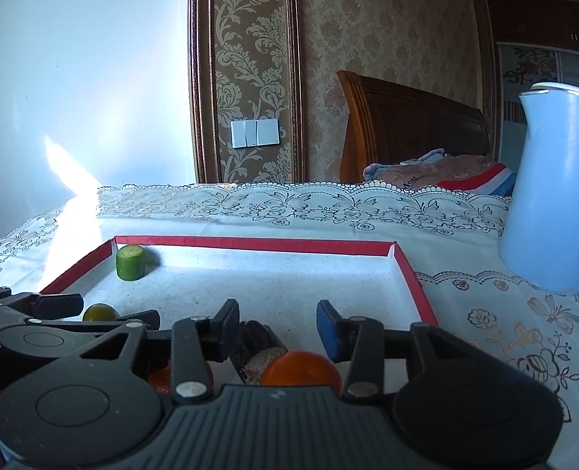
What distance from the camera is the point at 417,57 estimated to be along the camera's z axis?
4.493ft

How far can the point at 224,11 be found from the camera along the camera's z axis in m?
0.712

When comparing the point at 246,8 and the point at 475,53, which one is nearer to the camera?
the point at 246,8

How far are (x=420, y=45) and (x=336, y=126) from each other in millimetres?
917

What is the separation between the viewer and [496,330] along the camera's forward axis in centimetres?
19.1

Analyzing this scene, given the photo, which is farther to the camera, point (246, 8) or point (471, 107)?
point (471, 107)

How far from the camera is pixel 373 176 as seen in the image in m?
1.110

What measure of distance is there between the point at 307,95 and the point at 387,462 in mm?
1164

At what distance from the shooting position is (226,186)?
60.1cm

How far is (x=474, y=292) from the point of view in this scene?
24.3cm

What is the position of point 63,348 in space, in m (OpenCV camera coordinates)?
(-0.087, 0.045, 0.083)

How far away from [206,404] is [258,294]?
20.5 centimetres

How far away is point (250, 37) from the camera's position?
79.4cm

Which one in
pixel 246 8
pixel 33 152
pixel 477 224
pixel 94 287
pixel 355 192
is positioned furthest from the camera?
pixel 246 8

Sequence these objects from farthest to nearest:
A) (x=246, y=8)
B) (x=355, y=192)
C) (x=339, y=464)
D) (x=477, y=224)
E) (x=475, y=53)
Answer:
(x=475, y=53), (x=246, y=8), (x=355, y=192), (x=477, y=224), (x=339, y=464)

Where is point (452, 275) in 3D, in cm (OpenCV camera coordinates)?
(17.3, 4.3, 27.3)

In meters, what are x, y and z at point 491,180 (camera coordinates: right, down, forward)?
(1.064, -0.282, 1.250)

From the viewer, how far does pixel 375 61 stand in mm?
1198

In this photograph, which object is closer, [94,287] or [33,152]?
[94,287]

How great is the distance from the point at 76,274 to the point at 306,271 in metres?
0.238

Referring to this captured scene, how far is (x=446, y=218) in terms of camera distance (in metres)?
0.434

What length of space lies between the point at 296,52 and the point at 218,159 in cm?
48.6

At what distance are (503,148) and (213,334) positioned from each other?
12.144 ft
